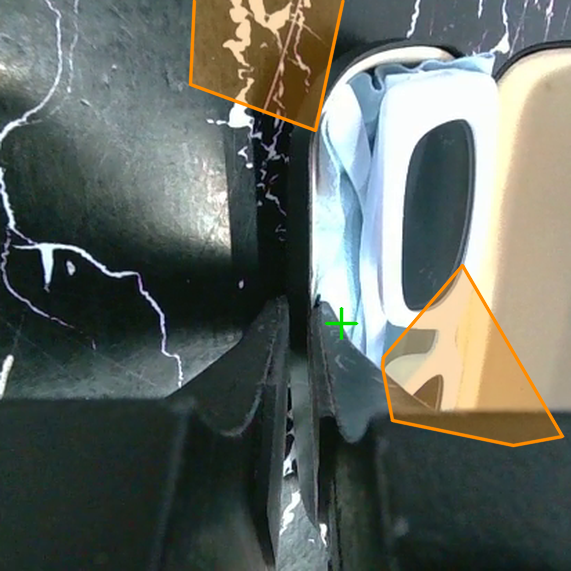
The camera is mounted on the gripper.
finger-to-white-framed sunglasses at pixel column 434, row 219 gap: 1.8 in
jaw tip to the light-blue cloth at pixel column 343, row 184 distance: 1.7 in
